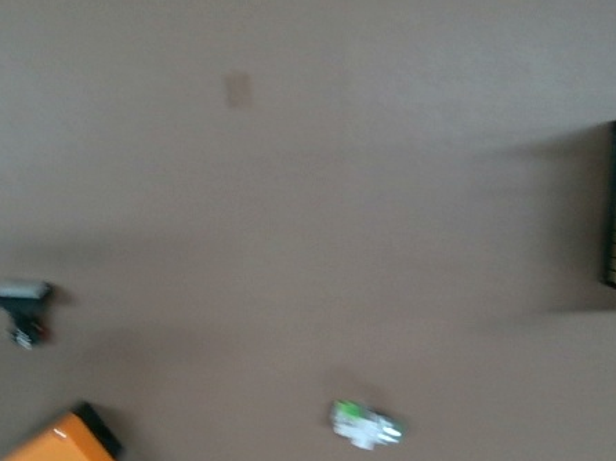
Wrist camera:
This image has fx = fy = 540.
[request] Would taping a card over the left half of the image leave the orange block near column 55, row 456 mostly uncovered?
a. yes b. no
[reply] b. no
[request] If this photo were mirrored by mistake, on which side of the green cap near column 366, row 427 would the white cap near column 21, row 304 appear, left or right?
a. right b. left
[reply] a. right
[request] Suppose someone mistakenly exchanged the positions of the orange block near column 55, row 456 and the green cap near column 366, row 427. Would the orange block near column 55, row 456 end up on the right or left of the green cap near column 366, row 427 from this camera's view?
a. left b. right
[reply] b. right
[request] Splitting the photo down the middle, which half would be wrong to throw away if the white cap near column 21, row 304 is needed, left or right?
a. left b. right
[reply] a. left
